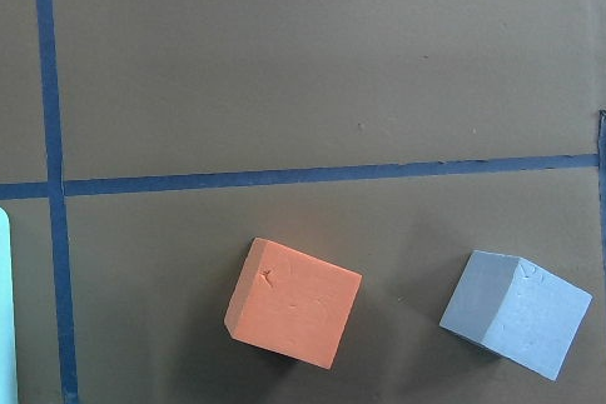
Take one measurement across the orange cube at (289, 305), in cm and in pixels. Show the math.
Physical size ~ 5.9 cm
Opposite edges: (274, 351), (307, 255)
Apparent size = sqrt((307 - 274)**2 + (351 - 255)**2) = 102 px
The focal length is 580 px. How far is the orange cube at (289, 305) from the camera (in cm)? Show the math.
Depth = focal length * physical size / apparent size = 580 * 5.9 / 102 = 33.5 cm
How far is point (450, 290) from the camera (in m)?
0.425
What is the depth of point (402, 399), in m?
0.418
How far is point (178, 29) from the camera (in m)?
0.387
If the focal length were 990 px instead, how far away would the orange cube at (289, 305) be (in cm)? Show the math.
Depth = focal length * physical size / apparent size = 990 * 5.9 / 102 = 57.3 cm
